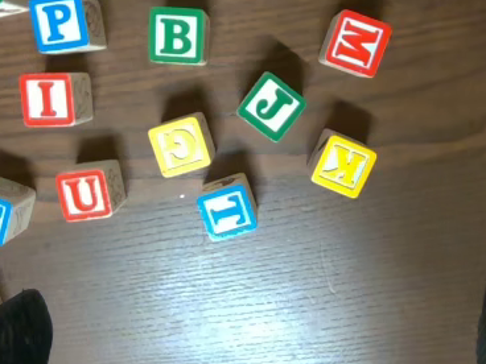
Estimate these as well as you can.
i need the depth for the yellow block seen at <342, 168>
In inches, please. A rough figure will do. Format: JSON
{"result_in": 10}
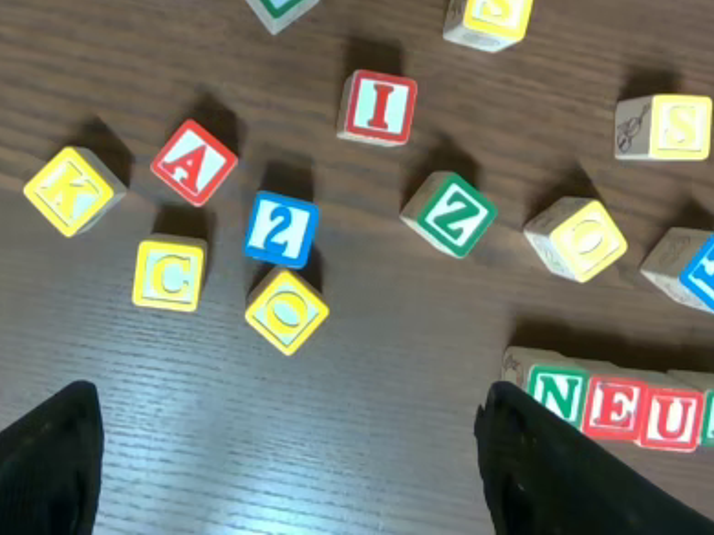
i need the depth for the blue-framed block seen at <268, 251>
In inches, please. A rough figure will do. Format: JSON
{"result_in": 11}
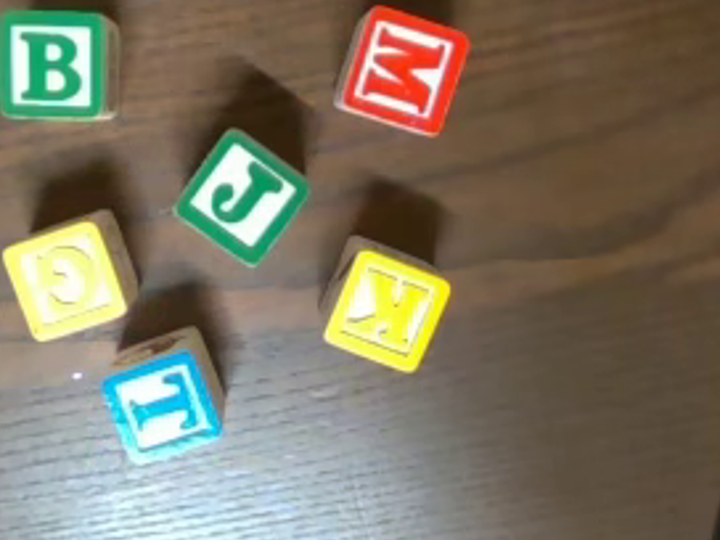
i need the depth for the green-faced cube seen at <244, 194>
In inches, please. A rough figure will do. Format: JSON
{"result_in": 10}
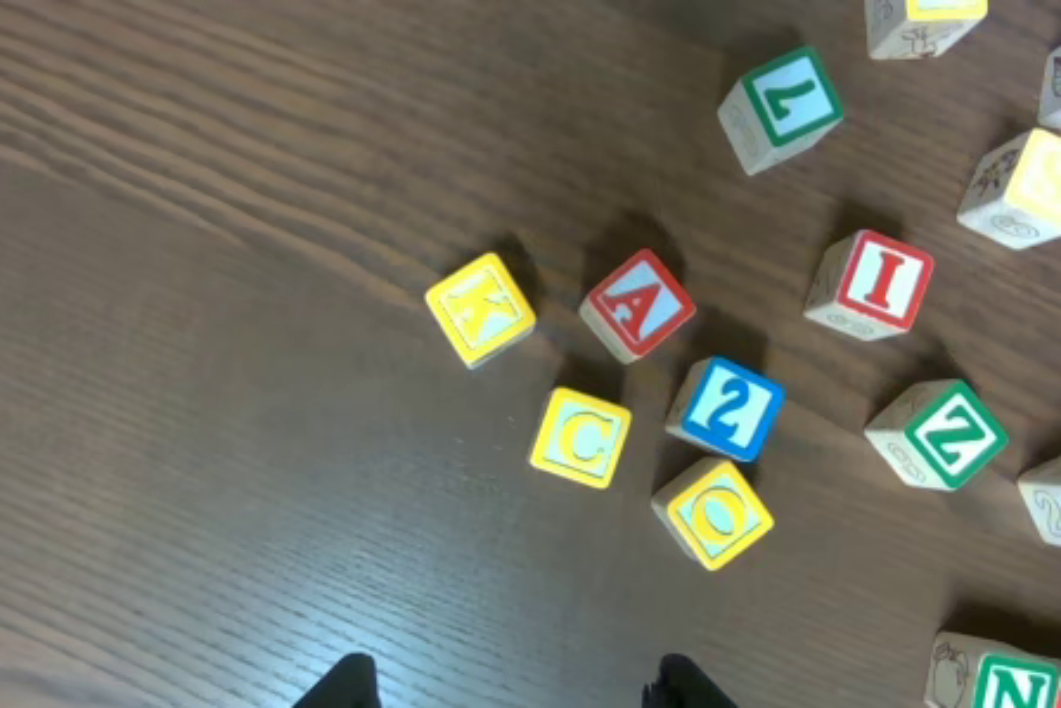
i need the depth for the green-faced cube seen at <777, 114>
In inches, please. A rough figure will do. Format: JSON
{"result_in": 11}
